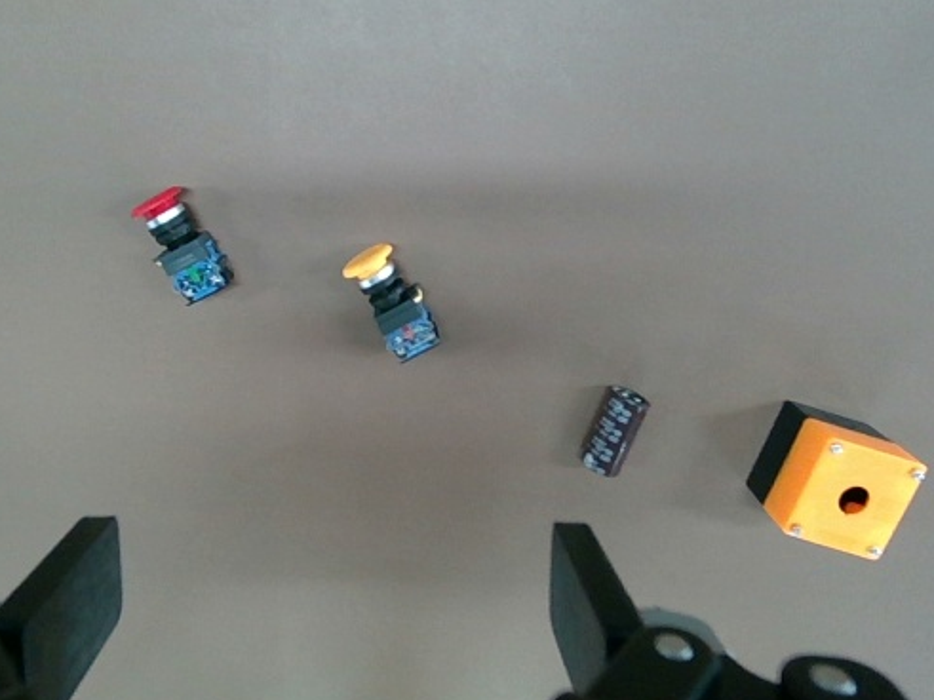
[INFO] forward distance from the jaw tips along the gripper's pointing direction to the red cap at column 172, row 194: 14 inches
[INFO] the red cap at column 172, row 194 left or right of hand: left
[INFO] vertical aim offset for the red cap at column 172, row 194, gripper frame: up by 3 inches
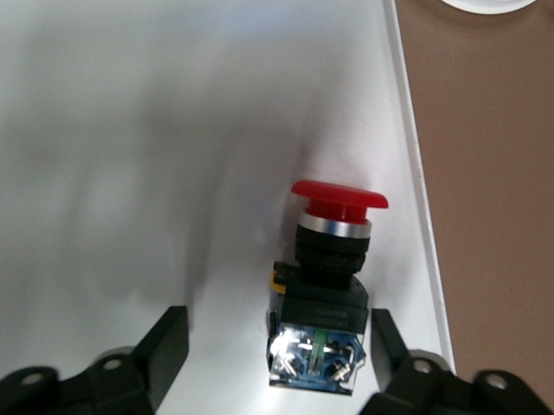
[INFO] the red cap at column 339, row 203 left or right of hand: right
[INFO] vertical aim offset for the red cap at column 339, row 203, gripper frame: up by 2 inches
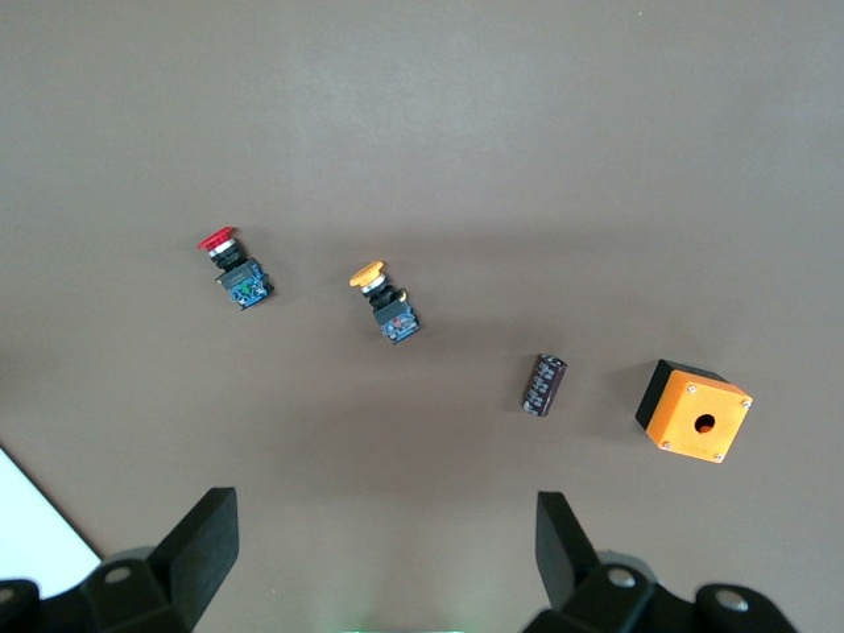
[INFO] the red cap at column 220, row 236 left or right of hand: left
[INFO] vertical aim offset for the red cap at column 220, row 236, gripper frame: up by 4 inches
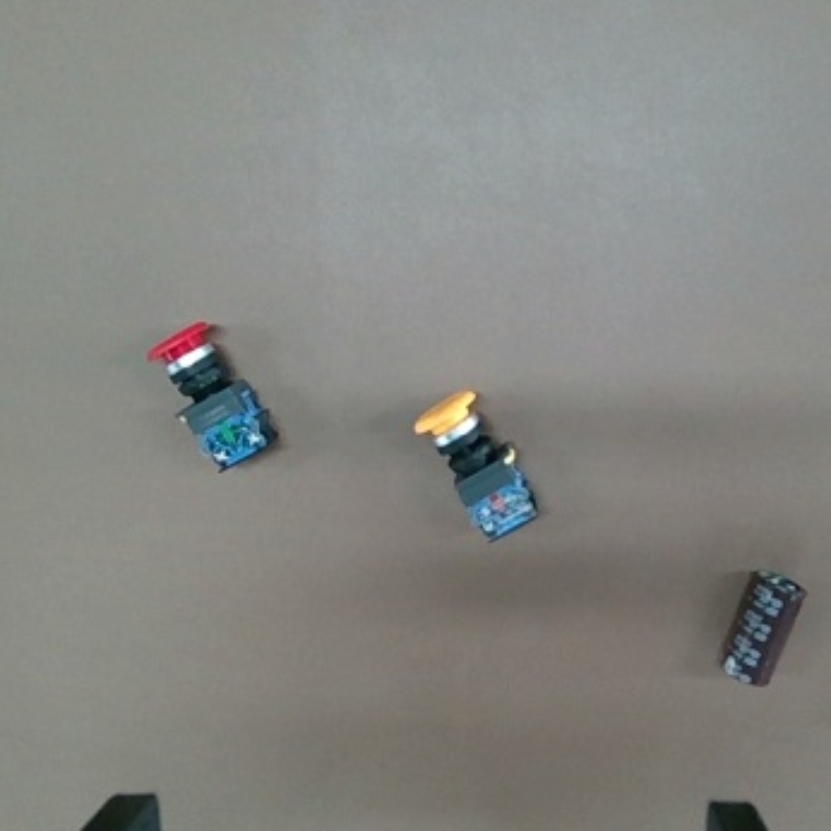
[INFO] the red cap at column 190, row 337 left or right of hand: left
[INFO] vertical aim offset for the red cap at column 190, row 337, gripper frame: up by 4 inches
